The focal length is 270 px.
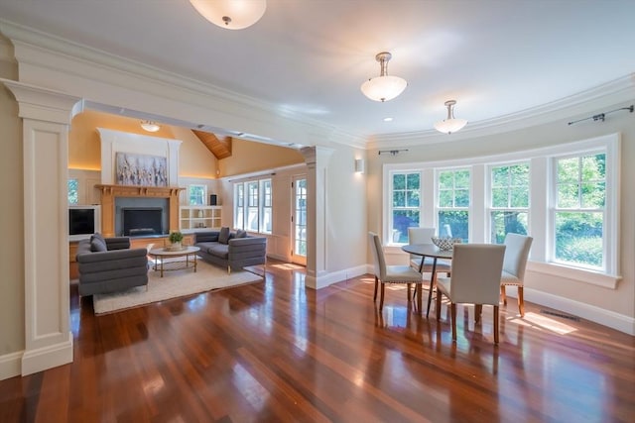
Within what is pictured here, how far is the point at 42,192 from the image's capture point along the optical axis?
214 cm

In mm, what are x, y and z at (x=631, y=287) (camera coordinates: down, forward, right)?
(798, 2830, 3282)

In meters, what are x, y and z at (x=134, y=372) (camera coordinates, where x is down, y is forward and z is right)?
(1.27, 2.13, -1.44)

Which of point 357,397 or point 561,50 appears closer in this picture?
point 357,397

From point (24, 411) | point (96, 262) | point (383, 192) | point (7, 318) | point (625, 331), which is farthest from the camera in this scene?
point (383, 192)

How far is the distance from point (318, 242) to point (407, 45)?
2.90 m

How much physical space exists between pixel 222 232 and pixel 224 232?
0.09 metres

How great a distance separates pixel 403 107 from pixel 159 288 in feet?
14.6

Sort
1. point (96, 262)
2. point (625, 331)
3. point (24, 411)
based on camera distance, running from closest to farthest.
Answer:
point (24, 411) < point (625, 331) < point (96, 262)

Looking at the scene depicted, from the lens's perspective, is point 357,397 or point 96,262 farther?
point 96,262

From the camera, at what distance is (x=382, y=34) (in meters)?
2.04

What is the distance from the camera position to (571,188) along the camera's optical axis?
341cm

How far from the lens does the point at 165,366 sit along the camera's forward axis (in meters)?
2.22

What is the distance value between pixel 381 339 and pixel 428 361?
493mm

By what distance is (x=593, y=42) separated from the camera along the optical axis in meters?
2.14

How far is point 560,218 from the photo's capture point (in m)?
3.50

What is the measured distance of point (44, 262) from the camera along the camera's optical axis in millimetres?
2154

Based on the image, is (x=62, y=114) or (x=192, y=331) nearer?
(x=62, y=114)

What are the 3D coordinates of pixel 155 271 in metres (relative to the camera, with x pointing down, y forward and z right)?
(1.17, 5.24, -3.14)

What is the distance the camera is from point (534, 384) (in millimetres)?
1993

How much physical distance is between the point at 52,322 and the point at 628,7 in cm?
476

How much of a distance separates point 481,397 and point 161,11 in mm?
3412

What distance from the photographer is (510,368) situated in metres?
2.21
